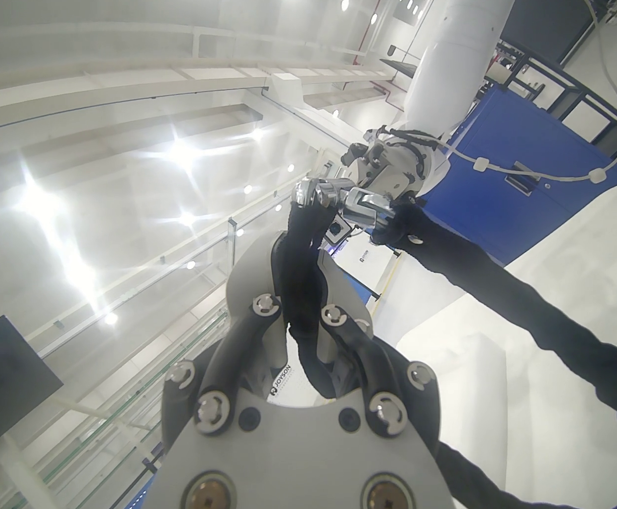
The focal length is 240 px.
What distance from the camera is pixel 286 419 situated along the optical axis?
0.061m

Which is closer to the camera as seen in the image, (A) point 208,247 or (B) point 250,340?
(B) point 250,340

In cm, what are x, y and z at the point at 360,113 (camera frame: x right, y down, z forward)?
(127.4, -346.7, 577.8)

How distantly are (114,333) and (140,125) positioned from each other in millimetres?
3261

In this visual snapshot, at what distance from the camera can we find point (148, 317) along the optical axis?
4.123 metres

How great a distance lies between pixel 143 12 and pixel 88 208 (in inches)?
91.97

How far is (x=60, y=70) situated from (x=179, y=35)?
4.431 ft

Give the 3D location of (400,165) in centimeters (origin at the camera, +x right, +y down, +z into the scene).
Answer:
(9.7, -9.3, 25.1)

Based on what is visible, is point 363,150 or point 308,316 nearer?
point 308,316

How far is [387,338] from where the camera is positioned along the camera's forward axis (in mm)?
2716

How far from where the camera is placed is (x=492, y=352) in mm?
327

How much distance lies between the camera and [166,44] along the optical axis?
257.2 cm

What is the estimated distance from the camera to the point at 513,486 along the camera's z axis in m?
0.204

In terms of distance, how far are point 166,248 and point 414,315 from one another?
155.63 inches

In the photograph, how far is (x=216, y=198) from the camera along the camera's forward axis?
4.365 meters

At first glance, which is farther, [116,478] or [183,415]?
[116,478]

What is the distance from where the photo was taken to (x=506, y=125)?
0.866 metres

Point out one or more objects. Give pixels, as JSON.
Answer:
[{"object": "chrome lock", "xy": [314, 190]}]
